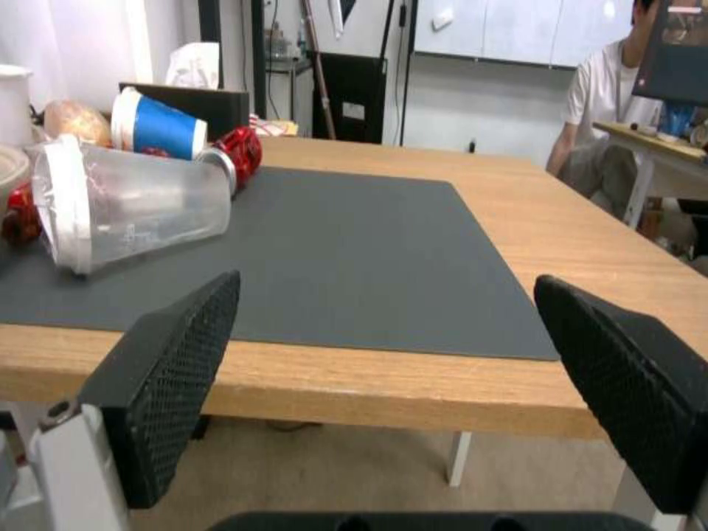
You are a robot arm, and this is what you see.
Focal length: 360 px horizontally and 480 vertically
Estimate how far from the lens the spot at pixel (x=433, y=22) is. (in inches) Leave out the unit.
91.3
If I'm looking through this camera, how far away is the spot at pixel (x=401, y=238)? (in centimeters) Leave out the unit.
40.7
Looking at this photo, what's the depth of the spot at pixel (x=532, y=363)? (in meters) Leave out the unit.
0.254
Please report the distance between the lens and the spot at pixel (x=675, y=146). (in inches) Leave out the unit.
42.3
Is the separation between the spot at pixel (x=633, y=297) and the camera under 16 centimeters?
no
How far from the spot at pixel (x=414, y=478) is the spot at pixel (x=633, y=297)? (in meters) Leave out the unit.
0.871
